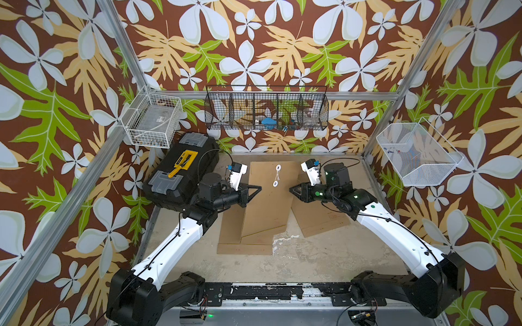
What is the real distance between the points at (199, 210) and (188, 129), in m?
0.692
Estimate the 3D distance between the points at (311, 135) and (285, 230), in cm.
57.6
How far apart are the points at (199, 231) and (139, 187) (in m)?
0.532
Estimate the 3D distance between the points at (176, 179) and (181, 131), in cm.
37.4
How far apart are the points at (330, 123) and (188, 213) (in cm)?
88.9
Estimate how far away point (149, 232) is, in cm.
96.8
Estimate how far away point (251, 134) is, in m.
1.162
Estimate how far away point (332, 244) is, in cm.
88.8
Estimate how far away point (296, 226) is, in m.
0.941
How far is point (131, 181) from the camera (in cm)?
84.6
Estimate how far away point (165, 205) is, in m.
0.951
